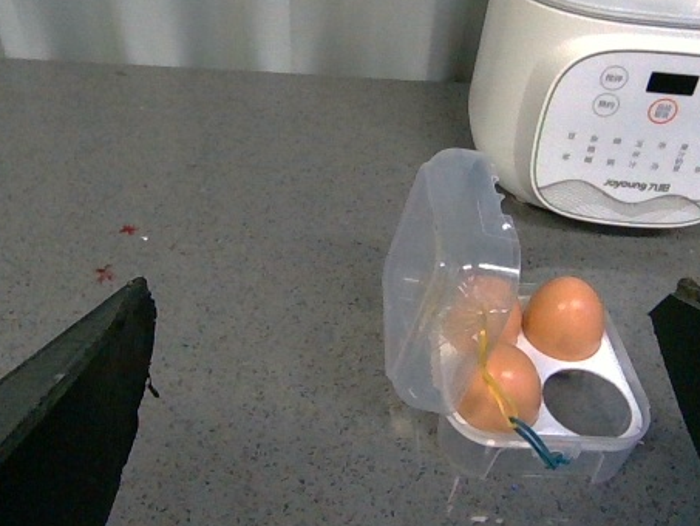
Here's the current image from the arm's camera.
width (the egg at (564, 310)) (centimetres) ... 4
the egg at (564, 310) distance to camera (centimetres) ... 32
